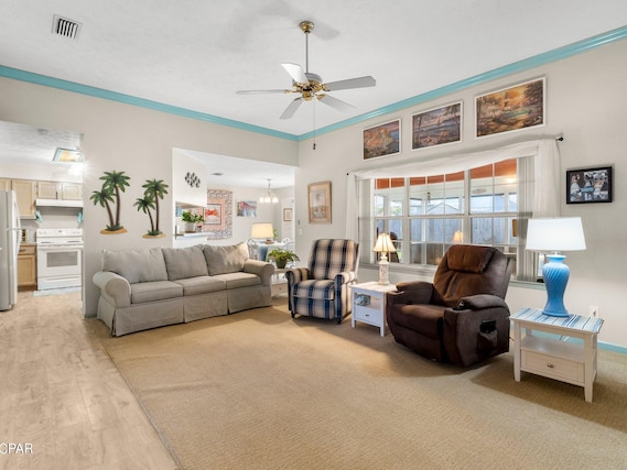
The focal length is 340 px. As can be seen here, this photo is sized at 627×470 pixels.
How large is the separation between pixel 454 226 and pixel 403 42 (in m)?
2.29

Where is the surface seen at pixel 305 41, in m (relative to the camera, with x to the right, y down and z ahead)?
(-0.07, -1.79, 3.13)

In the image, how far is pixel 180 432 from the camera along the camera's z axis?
1904mm

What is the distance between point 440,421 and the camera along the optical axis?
2.03 metres

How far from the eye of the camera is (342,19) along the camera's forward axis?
2.83 metres

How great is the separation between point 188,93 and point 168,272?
233 centimetres

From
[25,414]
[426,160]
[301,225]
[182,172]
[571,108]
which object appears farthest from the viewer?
[301,225]

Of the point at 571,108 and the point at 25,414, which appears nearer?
the point at 25,414

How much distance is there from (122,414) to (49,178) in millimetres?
6599

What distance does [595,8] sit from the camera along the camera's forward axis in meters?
2.73

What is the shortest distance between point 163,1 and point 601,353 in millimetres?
4751

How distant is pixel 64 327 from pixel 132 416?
8.24 ft

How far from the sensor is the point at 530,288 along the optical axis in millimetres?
3642

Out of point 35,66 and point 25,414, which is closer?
point 25,414

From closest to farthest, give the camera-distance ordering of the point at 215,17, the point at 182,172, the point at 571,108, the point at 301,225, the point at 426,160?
the point at 215,17 < the point at 571,108 < the point at 426,160 < the point at 182,172 < the point at 301,225

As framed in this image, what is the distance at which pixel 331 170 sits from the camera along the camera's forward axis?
584cm

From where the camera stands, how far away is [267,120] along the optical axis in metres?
5.47

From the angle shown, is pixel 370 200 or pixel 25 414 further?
pixel 370 200

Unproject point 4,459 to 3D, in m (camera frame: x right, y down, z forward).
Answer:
(-1.54, 1.12, 1.66)

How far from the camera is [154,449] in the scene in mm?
1759

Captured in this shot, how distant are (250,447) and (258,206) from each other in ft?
30.3

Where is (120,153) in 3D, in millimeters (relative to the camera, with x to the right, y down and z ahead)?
(-2540, -1073, 4410)

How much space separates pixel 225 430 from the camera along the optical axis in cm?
192
